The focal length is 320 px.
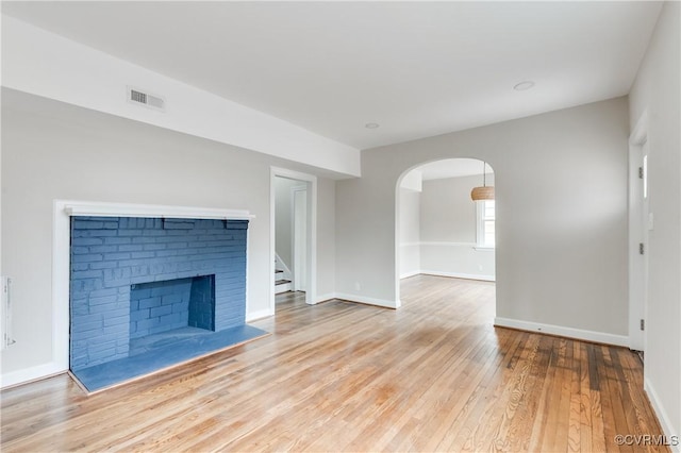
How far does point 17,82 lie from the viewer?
2.11 m

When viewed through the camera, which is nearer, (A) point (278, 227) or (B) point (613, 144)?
(B) point (613, 144)

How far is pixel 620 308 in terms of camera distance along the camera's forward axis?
3408 mm

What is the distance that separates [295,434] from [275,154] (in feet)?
9.86

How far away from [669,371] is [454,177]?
23.0 feet

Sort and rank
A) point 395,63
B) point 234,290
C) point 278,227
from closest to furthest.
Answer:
point 395,63, point 234,290, point 278,227

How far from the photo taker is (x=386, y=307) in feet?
17.0

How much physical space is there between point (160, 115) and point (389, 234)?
141 inches

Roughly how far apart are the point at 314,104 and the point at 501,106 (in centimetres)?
215

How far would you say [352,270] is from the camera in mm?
5641

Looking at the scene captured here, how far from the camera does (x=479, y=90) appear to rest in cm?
321

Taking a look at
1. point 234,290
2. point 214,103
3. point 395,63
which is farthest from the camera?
point 234,290

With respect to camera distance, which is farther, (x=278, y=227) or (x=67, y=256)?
(x=278, y=227)

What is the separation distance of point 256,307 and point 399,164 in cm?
310

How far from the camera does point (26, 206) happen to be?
8.54 ft

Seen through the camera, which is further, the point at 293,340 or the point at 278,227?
the point at 278,227

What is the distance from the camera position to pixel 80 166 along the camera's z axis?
2.89 meters

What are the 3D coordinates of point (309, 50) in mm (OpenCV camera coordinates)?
(-249, -1395, 2504)

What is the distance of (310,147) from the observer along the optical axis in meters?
4.49

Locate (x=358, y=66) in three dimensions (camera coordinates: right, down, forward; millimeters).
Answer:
(153, -1394, 2752)

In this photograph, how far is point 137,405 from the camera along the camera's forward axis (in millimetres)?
2254

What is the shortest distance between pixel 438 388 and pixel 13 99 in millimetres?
3856

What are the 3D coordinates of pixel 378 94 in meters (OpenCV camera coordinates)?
(0.39, -1.39, 3.30)
